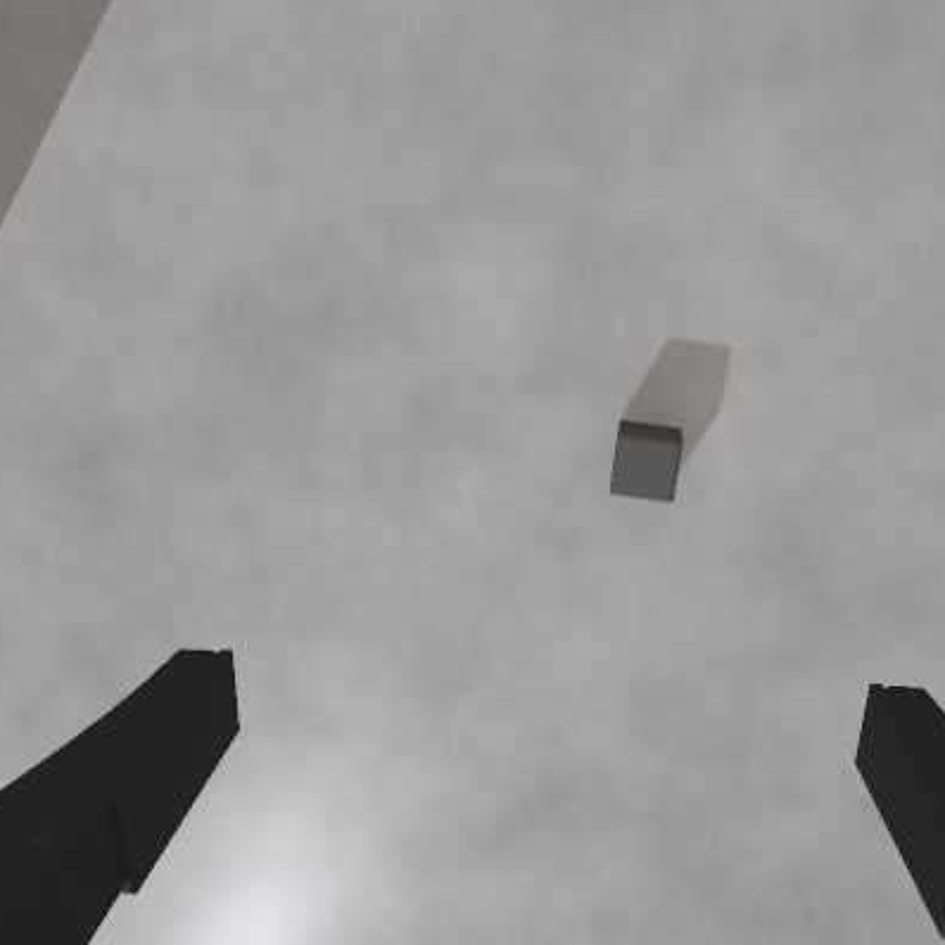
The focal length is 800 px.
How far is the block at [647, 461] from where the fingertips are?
6.6 in
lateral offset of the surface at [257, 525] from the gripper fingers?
4.8 in left
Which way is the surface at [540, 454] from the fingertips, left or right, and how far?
0.3 in left
